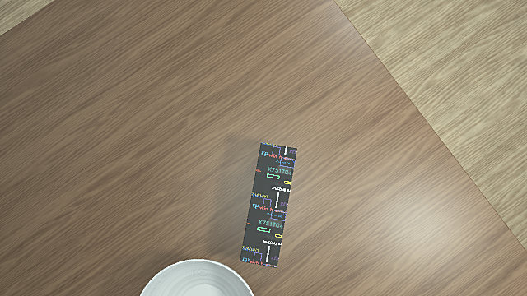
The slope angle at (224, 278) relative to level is 44 deg.
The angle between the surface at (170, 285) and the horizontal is 44 deg.
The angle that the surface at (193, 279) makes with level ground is 38 deg.
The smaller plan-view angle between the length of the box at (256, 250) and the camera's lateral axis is 80 deg.
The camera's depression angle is 84 deg.
